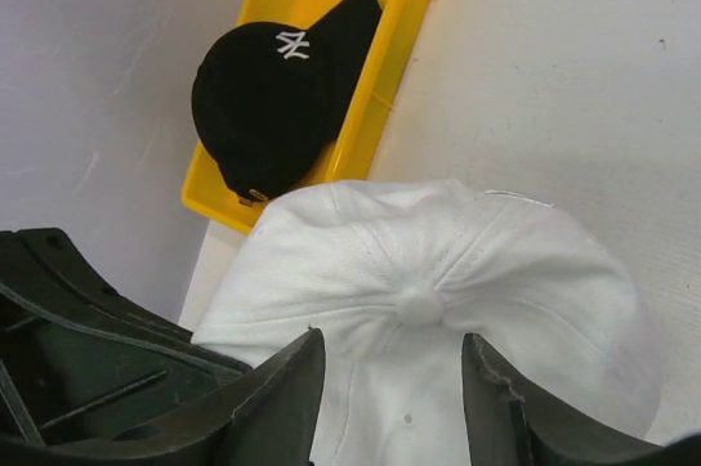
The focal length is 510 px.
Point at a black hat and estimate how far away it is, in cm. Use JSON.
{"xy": [277, 89], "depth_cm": 54.1}
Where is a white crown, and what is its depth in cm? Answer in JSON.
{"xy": [425, 296], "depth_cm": 18.0}
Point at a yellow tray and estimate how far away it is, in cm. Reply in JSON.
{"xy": [388, 63], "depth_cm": 52.0}
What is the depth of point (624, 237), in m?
0.409
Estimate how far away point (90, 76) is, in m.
0.580
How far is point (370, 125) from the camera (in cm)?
53.1
